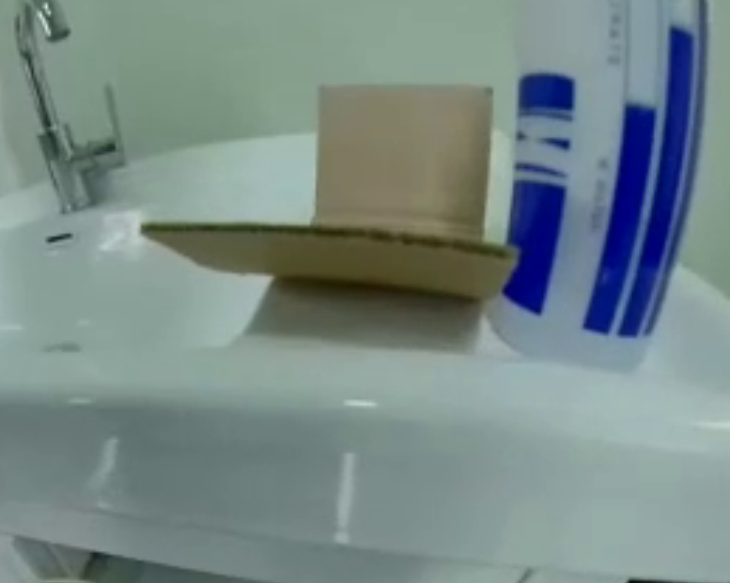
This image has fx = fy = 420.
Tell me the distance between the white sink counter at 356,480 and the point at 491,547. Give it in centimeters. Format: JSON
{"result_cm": 4}
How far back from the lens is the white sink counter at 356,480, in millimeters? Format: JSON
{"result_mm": 93}
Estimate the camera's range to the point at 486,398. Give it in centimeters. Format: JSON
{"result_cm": 10}
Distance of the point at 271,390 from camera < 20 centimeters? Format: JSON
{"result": true}
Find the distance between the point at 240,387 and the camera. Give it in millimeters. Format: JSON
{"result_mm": 92}
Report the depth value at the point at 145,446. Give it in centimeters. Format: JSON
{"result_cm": 9}
